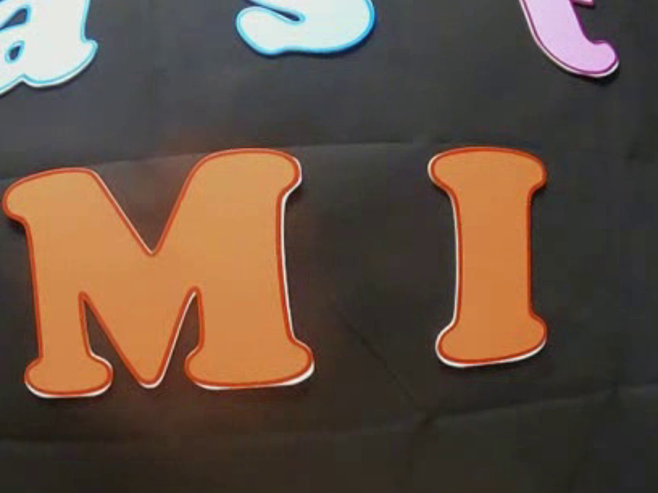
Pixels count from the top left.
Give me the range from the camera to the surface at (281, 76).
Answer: 631 mm
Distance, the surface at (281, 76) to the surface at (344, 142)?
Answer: 127 mm
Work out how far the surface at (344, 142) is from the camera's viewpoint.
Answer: 632 mm
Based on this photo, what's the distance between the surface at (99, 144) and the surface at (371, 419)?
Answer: 516 mm
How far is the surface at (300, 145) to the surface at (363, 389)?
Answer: 343 mm
